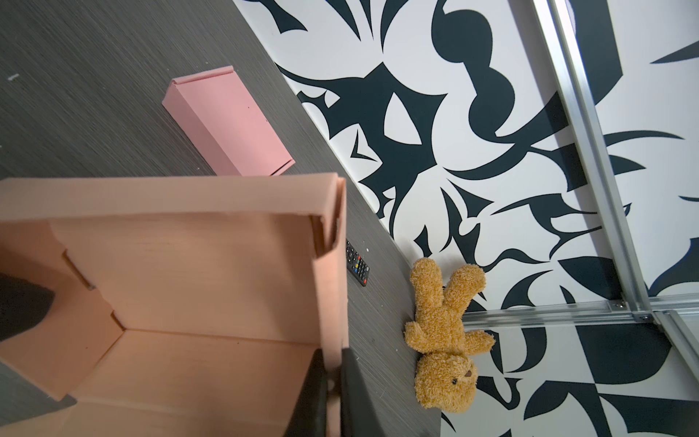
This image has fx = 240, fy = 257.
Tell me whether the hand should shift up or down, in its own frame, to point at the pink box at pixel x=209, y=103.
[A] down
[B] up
[B]
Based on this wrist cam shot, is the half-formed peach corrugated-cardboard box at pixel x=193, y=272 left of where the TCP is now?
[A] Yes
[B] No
[A]
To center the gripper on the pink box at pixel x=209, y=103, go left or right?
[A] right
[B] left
[B]
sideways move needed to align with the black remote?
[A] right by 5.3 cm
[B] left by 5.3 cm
[A]
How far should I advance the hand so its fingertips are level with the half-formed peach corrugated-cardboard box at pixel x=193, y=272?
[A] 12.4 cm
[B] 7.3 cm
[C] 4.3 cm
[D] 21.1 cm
[C]
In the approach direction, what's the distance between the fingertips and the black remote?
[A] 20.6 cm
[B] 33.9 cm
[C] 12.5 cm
[B]
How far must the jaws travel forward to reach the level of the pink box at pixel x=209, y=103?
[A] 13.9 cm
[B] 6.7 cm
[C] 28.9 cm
[C]
